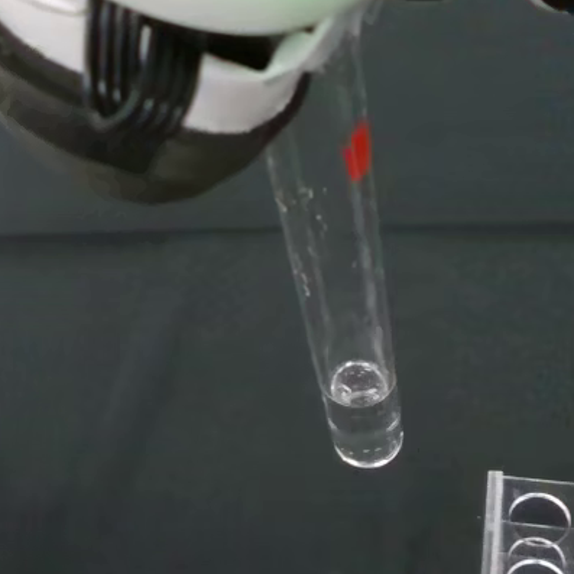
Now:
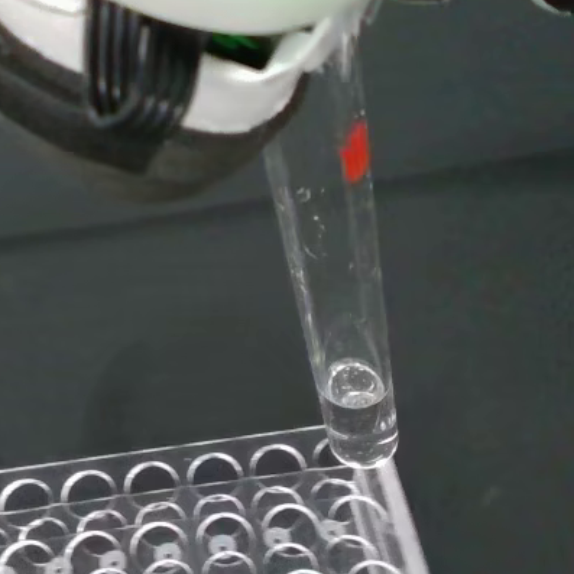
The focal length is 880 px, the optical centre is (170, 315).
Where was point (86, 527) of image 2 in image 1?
out of view
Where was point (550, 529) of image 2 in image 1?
out of view
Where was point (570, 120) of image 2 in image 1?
out of view
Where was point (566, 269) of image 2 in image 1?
out of view
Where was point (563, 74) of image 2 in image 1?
out of view
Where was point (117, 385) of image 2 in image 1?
out of view
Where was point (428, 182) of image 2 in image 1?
out of view
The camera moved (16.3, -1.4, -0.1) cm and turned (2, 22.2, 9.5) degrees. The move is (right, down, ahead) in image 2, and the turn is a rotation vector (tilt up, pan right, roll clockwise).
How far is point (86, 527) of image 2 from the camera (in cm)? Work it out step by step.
Match in image 1: out of view, so can't triangulate
Depth ≈ 39.4 cm
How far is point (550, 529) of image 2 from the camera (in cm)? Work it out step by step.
Match in image 1: out of view, so can't triangulate
Depth ≈ 38.0 cm
